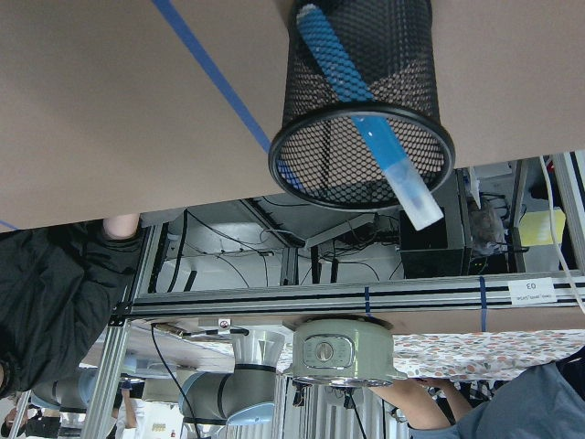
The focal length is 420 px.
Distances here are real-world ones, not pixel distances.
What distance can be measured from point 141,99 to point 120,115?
0.114 feet

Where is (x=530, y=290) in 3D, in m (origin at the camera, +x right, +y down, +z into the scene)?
(0.391, 0.119, 0.693)

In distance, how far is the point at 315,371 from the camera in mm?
793

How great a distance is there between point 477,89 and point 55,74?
0.318 m

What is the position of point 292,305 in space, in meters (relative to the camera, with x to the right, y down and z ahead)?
(-0.001, 0.175, 0.840)

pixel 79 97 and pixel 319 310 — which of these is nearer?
pixel 79 97

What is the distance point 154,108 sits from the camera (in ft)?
1.155

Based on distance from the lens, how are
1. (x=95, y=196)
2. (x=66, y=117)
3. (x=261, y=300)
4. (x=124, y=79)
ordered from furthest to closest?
(x=261, y=300), (x=95, y=196), (x=66, y=117), (x=124, y=79)

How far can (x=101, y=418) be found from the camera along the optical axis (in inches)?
36.05

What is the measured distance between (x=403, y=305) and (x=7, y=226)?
693mm

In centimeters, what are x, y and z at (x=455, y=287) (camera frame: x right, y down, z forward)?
(28.8, 12.3, 74.6)

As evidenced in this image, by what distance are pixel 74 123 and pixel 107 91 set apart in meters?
0.064

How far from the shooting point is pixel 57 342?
906 millimetres

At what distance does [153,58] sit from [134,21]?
3.2 cm

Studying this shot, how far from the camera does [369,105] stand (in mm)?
188

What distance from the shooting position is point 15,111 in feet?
1.198

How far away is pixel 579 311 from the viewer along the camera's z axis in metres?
0.678

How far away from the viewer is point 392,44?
0.208 m

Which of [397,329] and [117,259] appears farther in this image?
[117,259]

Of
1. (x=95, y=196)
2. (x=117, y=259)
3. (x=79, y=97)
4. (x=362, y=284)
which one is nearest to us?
(x=79, y=97)

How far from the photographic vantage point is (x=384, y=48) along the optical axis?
0.206 metres

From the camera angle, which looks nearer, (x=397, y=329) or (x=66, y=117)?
(x=66, y=117)

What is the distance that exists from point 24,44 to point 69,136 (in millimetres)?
114
